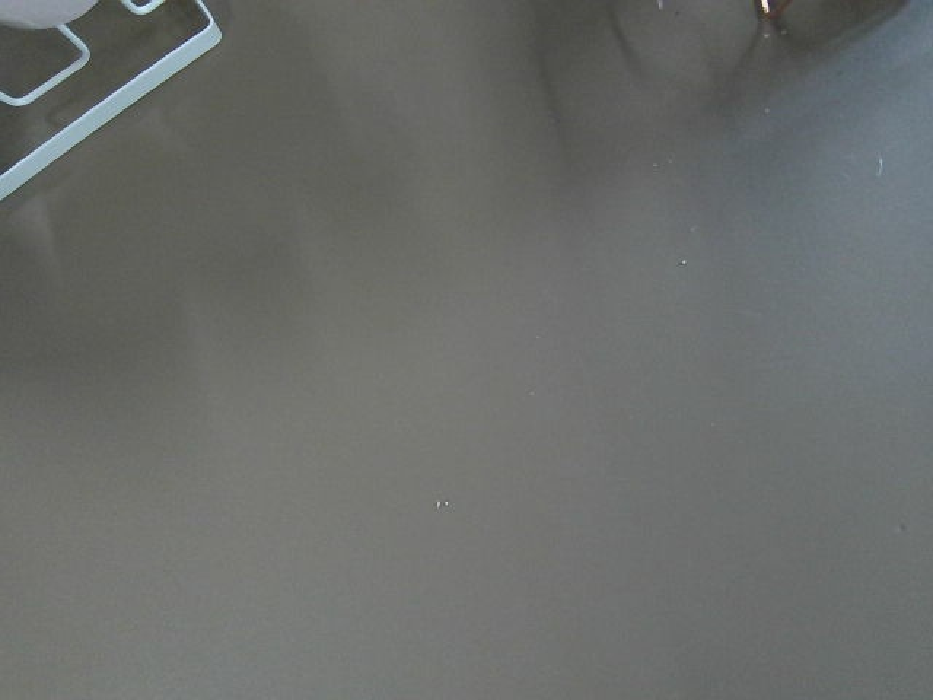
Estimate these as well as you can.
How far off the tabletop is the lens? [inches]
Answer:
13in
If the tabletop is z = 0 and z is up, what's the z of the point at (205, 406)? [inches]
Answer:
0in
